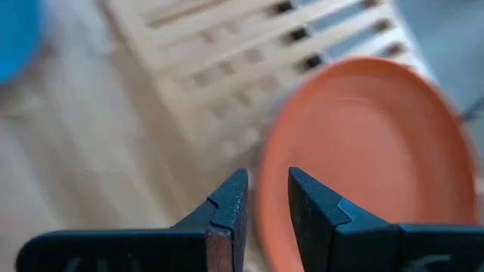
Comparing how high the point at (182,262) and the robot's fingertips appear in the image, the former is lower.
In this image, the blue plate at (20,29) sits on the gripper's left.
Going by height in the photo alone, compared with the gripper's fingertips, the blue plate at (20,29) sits higher.
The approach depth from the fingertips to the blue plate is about 0.22 m.
